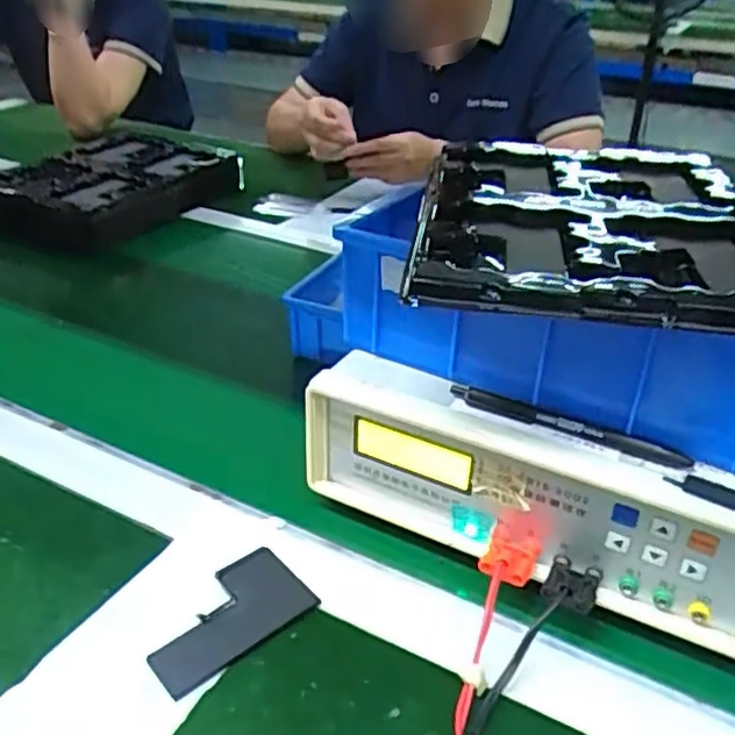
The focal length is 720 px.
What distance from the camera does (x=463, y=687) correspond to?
1.263ft

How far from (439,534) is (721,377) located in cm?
19.9

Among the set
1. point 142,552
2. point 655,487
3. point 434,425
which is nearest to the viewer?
point 655,487

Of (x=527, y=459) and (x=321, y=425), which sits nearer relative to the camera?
(x=527, y=459)

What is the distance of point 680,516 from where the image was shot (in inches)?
14.92

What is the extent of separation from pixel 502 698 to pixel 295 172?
3.391 feet

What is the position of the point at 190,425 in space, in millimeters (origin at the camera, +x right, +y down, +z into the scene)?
(-161, 52, 652)

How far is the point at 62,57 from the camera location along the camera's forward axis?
103.5 cm

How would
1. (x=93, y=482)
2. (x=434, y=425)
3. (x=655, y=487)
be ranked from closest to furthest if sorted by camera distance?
(x=655, y=487) < (x=434, y=425) < (x=93, y=482)

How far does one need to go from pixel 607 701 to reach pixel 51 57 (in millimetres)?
1074

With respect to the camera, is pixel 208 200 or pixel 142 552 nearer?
pixel 142 552

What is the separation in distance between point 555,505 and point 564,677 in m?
0.094

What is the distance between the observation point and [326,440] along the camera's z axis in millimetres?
484

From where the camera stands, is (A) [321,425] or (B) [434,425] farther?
(A) [321,425]

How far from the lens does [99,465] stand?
1.835ft

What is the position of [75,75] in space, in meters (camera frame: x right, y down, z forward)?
(-0.429, -0.429, 1.055)

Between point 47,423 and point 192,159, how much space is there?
2.149ft

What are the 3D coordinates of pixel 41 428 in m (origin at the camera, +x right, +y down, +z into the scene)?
(-0.264, 0.049, 0.583)

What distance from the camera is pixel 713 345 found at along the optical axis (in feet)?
1.168

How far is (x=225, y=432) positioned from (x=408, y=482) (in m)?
0.221

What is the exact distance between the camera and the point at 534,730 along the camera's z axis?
37.4cm

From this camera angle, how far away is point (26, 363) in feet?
2.418

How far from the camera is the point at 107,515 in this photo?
0.497 metres
